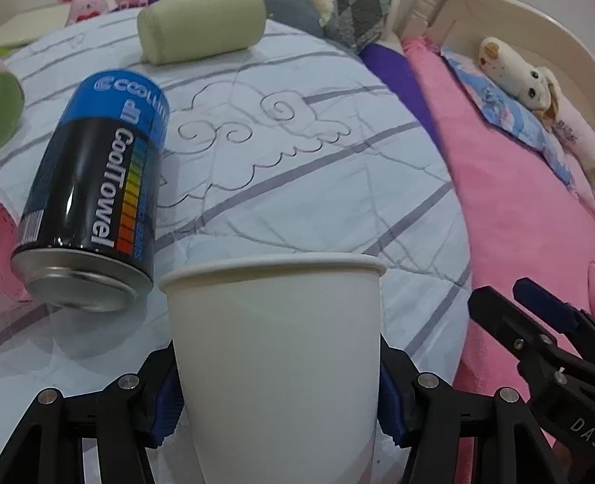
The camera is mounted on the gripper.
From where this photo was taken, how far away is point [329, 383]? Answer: about 6.8 cm
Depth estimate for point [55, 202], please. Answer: about 7.6 cm
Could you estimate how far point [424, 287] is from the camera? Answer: about 17.3 cm
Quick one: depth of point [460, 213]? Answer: about 22.7 cm
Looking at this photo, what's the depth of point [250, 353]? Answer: about 6.6 cm
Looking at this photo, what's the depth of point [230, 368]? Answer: about 6.6 cm
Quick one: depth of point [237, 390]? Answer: about 6.5 cm
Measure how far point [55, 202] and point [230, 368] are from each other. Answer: about 8.1 cm
